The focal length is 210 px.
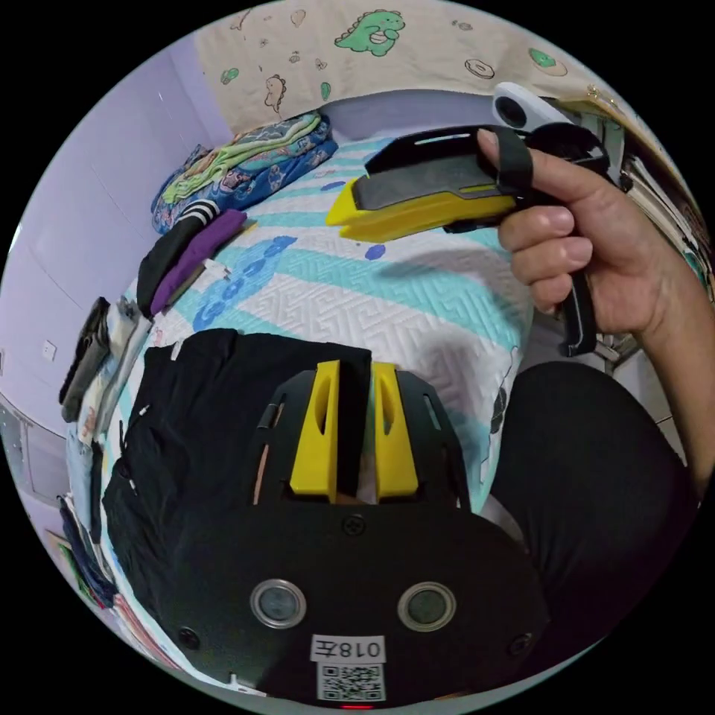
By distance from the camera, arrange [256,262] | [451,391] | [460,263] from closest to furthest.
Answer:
[451,391]
[460,263]
[256,262]

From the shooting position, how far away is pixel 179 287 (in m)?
0.484

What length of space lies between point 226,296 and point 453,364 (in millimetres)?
519

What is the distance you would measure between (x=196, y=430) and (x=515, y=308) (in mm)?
539

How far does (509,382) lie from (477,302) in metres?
0.133

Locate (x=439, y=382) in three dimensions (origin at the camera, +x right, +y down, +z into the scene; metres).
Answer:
(0.098, 0.022, 0.246)

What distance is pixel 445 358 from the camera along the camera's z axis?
10.15 inches

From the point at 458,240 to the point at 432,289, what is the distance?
16.0 centimetres

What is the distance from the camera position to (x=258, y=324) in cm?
36.1

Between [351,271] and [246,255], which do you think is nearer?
[351,271]

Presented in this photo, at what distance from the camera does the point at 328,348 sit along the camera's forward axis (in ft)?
0.902

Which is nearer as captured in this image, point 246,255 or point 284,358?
point 284,358

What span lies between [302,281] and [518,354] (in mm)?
396

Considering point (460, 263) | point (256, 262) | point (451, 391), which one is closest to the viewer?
point (451, 391)

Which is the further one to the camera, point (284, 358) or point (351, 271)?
point (351, 271)

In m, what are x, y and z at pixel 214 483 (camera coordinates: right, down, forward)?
(-0.205, 0.168, 0.223)

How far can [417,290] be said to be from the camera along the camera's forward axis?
313 mm

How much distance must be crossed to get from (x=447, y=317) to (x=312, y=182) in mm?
885

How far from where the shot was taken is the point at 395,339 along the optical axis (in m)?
0.284

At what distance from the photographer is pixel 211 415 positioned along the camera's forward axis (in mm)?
265

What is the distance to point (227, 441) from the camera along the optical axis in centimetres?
24.4

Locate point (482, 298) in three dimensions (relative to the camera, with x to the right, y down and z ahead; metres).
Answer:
(0.192, -0.104, 0.287)

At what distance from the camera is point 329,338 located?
1.011 ft
